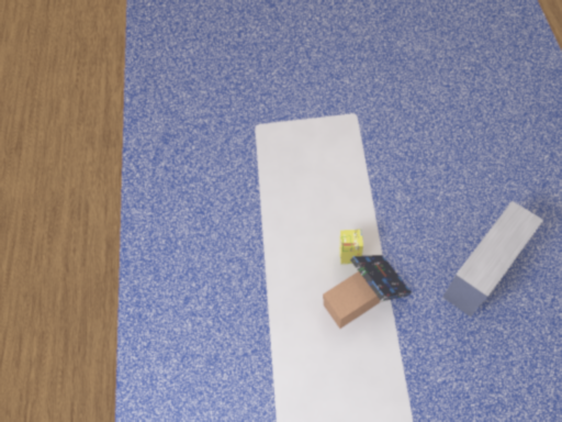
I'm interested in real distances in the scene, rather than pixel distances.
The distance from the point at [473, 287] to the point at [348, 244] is 19.8 cm.
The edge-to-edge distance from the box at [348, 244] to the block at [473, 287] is 14.4 cm.
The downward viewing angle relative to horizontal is 62°.
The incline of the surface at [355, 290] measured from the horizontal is 0°.
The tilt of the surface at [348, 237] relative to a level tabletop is 0°.
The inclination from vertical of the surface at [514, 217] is 90°.
